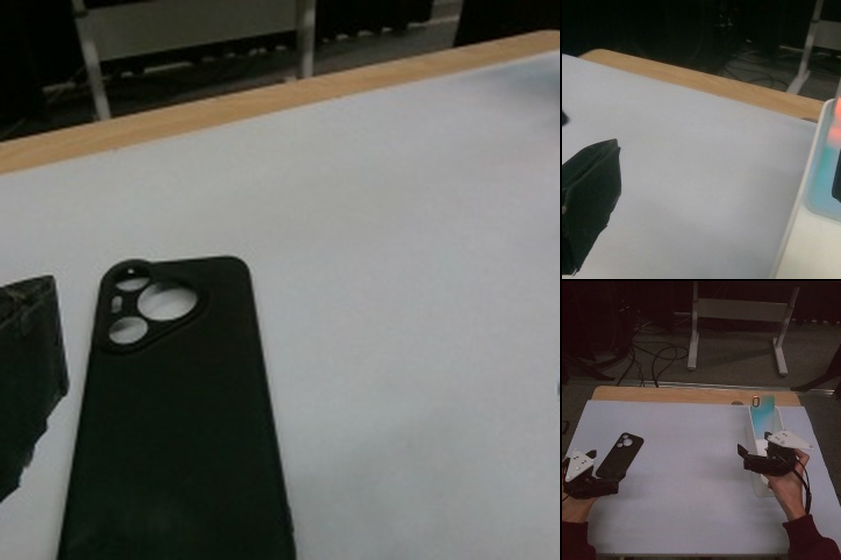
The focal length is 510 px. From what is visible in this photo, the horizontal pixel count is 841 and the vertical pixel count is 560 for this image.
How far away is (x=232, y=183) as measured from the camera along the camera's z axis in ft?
1.131

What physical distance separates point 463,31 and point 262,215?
1483 millimetres

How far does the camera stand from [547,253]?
0.294 metres

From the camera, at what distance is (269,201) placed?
33.0cm

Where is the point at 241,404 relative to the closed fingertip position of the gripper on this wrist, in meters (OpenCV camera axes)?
(-0.022, 0.043, 0.092)

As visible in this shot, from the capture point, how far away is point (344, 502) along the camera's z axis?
18.6 centimetres

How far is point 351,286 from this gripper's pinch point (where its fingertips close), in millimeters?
162

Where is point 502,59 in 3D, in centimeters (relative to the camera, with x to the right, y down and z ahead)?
(24.8, -24.6, 56.9)

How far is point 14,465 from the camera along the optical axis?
71mm

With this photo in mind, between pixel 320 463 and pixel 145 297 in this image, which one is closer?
pixel 320 463

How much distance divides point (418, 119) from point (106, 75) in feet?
6.202

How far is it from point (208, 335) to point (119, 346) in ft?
0.131

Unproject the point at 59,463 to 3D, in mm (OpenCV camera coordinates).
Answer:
(-87, 72, 196)

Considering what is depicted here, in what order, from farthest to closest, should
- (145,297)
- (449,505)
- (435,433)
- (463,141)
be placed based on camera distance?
(463,141), (145,297), (435,433), (449,505)

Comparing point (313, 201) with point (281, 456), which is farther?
point (313, 201)

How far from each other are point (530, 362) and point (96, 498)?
193 millimetres

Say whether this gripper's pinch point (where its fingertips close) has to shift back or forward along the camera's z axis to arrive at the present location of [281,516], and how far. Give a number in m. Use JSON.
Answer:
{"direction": "forward", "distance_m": 0.061}

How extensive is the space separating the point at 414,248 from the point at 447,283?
3.2 centimetres

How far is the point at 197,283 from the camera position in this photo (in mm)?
258

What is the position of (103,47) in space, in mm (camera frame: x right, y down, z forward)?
(-554, -730, 1570)

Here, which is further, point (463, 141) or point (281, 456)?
point (463, 141)

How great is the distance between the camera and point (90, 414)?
201mm

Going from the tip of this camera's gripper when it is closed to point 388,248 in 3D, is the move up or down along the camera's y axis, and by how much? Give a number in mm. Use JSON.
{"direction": "up", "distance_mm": 26}

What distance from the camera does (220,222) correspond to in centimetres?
31.2

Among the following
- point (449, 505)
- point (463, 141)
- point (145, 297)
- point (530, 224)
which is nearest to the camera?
point (449, 505)

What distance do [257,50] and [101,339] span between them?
2.232 meters

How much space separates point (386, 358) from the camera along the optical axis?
0.236 m
